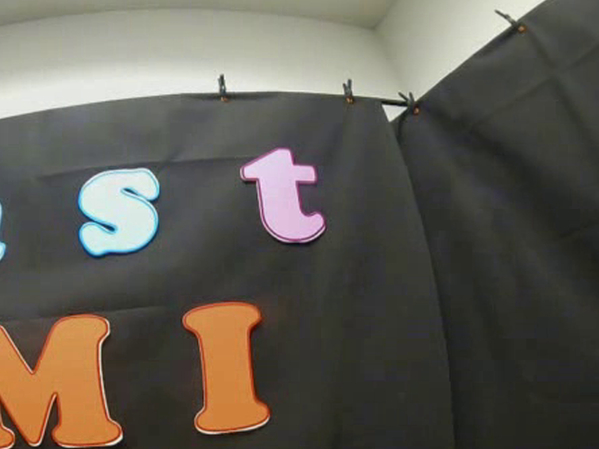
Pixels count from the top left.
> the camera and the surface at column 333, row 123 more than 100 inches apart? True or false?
false
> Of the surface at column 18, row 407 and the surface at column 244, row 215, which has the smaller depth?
the surface at column 18, row 407
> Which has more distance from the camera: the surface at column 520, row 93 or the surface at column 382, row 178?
the surface at column 382, row 178
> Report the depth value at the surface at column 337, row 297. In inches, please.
38.7 inches
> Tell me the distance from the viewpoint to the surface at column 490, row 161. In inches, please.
38.9 inches
